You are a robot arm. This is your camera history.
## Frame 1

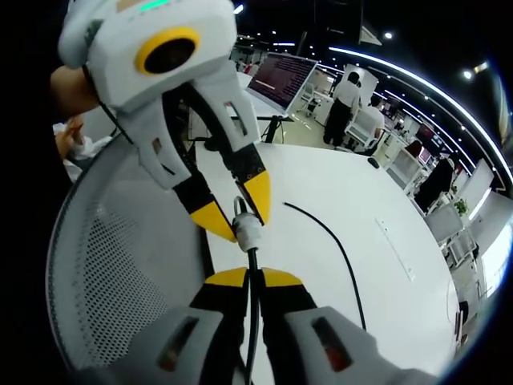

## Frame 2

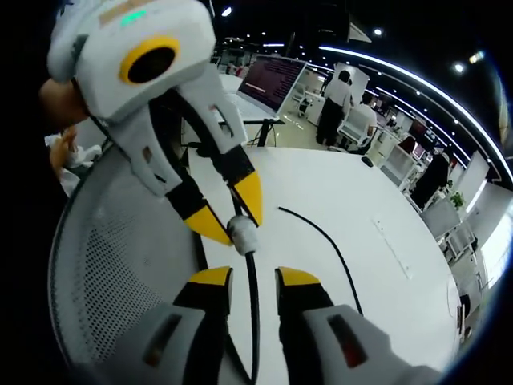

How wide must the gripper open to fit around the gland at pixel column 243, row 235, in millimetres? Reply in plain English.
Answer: 20 mm wide.
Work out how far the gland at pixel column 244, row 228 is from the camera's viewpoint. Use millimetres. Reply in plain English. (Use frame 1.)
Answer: Somewhere near 122 mm.
